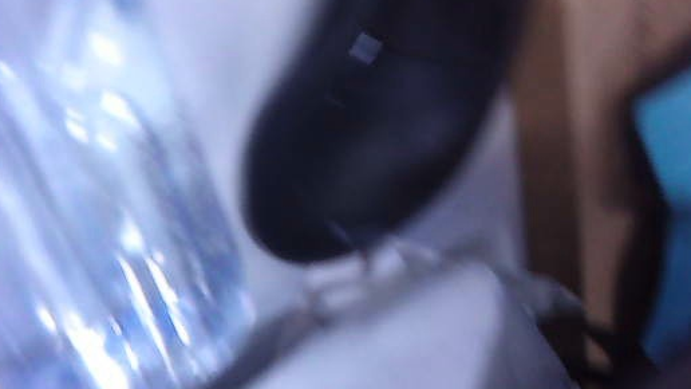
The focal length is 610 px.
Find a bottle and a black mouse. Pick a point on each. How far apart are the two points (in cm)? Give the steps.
Bottle: at (35, 172), depth ≈ 14.1 cm
Black mouse: at (371, 118), depth ≈ 15.1 cm
Difference in the image plane ≈ 8.0 cm
Depth difference = 15.1 - 14.1 = 1.0 cm
Total distance = sqrt(difference in the image plane^2 + depth difference^2) = sqrt(8.0^2 + 1.0^2) = 8.1 cm
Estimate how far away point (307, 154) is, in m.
0.156
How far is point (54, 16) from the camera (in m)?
0.133
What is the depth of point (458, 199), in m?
0.232
